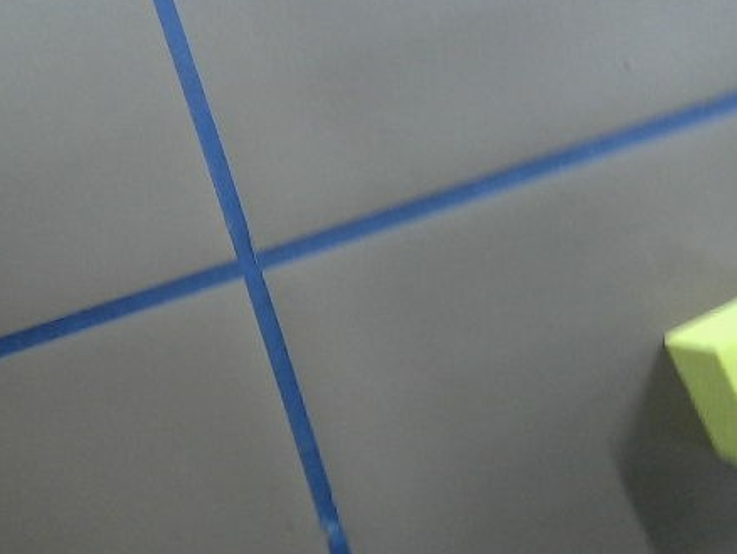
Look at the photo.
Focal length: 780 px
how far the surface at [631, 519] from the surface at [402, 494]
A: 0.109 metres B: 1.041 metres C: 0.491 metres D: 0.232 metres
A

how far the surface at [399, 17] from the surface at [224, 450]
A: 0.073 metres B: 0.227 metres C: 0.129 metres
B

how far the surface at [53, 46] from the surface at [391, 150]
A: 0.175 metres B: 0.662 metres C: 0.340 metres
A

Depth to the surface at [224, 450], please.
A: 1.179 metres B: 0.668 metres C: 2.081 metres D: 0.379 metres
D

